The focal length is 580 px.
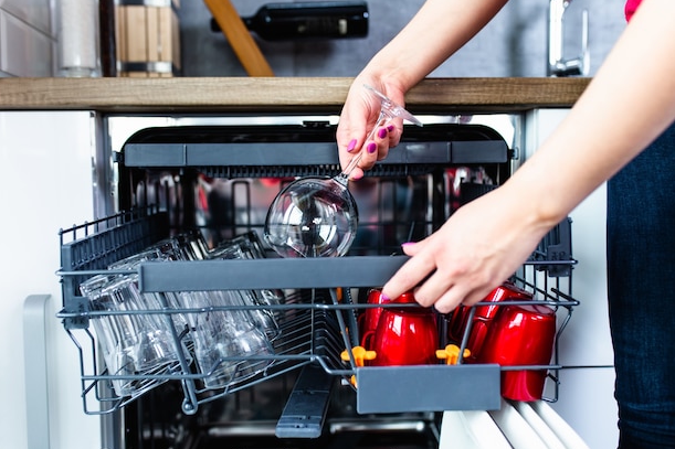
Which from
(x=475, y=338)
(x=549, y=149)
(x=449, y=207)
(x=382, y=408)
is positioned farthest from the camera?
(x=449, y=207)

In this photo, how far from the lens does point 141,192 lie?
109 cm

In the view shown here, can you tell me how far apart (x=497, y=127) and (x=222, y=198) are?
0.62 metres

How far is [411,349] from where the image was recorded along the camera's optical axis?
0.66 m

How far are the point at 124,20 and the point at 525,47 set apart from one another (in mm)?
975

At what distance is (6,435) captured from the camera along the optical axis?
82cm

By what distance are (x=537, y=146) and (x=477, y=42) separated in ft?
2.36

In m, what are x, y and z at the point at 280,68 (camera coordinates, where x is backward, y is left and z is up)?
(-1.47, 0.14, 0.39)

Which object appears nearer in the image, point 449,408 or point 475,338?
point 449,408

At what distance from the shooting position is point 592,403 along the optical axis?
2.81 feet

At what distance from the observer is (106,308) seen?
69 cm

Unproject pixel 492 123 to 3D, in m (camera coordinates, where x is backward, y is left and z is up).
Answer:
(-0.87, -0.23, 0.15)

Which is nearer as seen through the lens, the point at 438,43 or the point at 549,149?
the point at 549,149

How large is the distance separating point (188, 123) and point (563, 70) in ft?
3.09

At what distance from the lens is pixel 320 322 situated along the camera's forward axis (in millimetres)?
841

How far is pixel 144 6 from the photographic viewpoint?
1.33 metres

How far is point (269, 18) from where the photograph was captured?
53.4 inches

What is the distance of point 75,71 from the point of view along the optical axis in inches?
47.1

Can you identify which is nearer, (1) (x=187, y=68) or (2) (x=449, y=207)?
(2) (x=449, y=207)

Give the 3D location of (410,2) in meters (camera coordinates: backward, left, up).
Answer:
(-1.47, -0.18, 0.56)

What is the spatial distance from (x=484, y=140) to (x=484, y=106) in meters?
0.06

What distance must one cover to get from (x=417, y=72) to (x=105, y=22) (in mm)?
789

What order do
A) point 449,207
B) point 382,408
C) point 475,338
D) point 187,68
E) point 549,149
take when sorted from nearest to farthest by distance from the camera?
point 549,149 < point 382,408 < point 475,338 < point 449,207 < point 187,68
